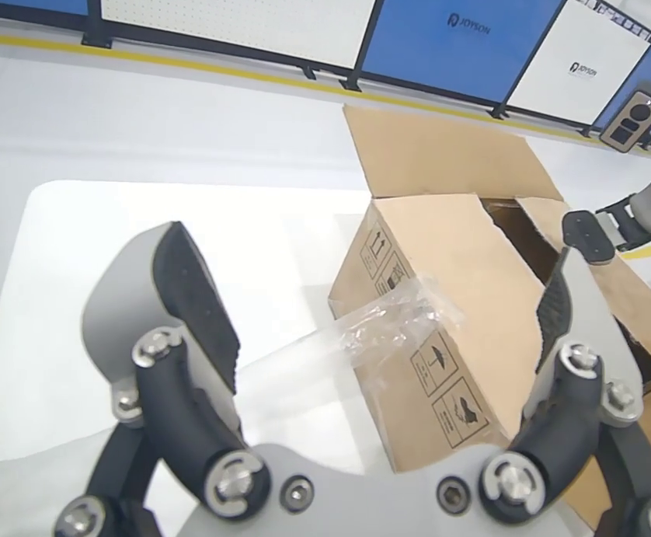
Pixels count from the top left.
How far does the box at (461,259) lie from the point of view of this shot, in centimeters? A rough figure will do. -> It's about 30 cm away.
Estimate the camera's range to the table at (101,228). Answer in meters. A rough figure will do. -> 0.44 m.
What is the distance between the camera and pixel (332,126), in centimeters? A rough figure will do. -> That's 205 cm.
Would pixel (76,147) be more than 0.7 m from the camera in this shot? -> yes
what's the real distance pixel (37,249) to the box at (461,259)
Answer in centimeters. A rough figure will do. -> Roughly 42 cm.
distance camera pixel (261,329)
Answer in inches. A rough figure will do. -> 16 in.
